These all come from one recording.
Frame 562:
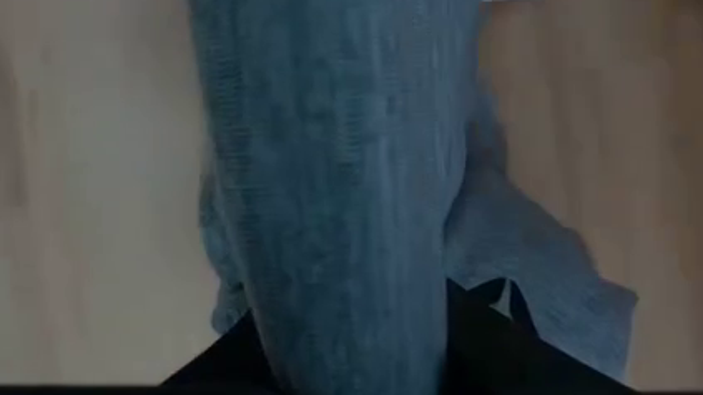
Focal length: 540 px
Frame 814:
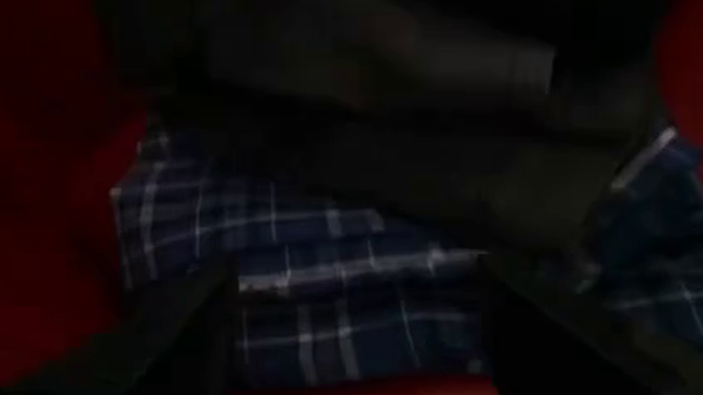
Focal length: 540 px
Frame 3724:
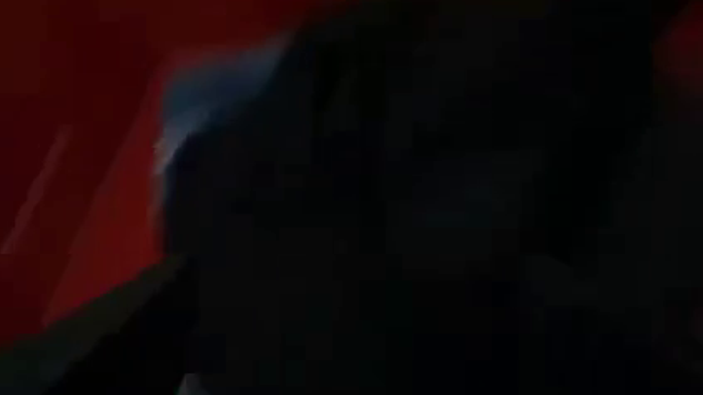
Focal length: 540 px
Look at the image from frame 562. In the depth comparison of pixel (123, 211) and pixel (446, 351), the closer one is pixel (446, 351).
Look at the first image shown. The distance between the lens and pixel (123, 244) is 0.24 m.
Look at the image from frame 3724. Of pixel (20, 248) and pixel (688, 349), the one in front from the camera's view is pixel (688, 349).
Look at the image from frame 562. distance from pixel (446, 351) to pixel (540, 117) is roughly 0.23 m
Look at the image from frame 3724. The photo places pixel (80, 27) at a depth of 0.45 m.
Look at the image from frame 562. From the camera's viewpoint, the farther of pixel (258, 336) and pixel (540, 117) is pixel (540, 117).
